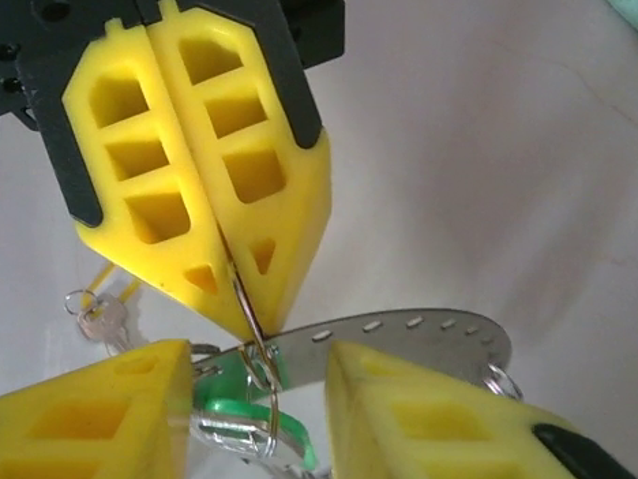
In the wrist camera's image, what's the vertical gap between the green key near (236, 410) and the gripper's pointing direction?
down by 13 mm

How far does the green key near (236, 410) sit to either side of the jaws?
left by 4 mm

